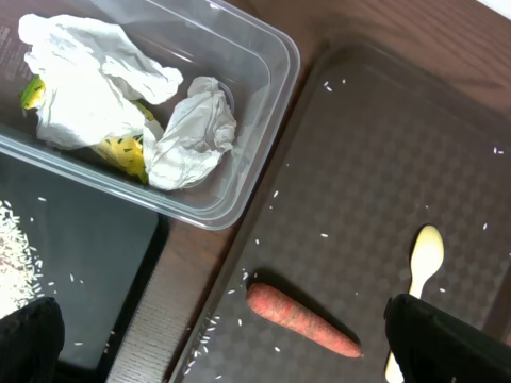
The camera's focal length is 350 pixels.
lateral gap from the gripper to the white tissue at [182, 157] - 2.9 centimetres to the left
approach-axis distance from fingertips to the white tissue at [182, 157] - 17.4 centimetres
